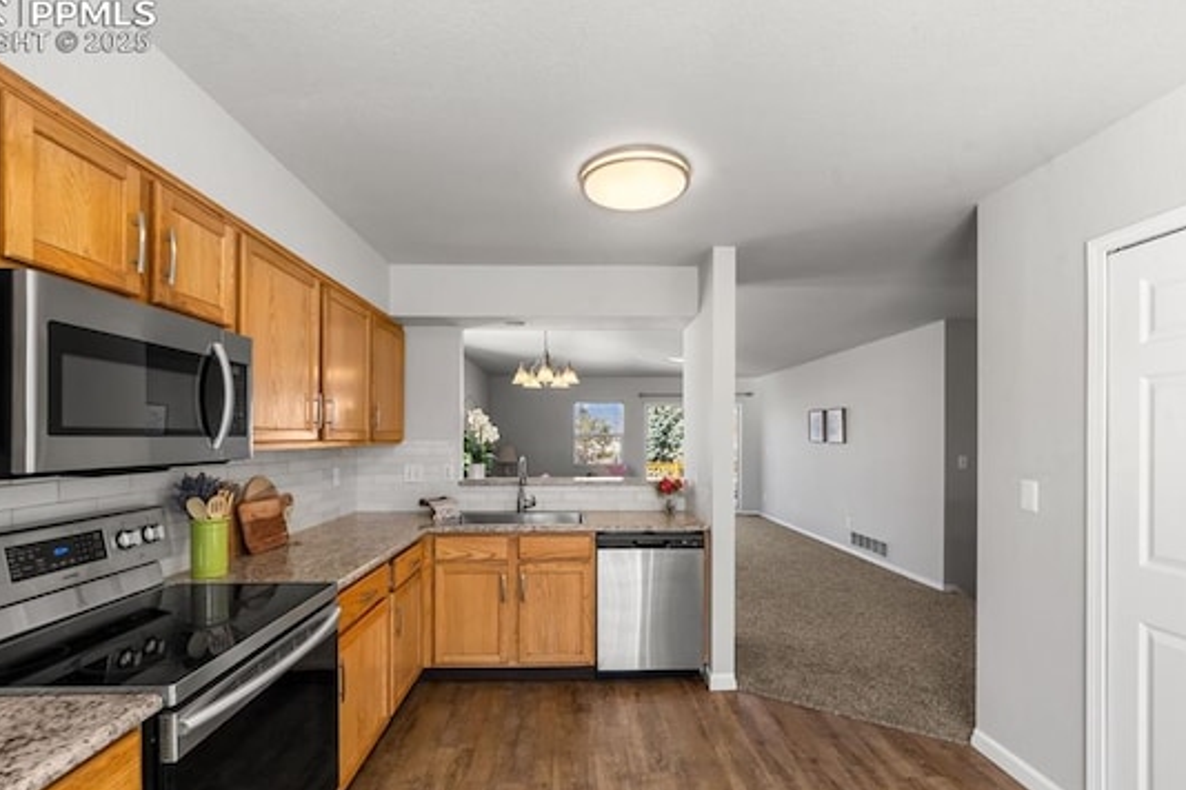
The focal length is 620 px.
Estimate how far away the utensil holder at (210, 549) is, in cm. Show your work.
Endpoints: (210, 518), (210, 580)
True span ≈ 21.5 cm
Span in the image = 580 − 518 = 62 px
Distance from the camera = focal length × true span ÷ span in the image = 620 × 21.5 ÷ 62 = 215.0 cm
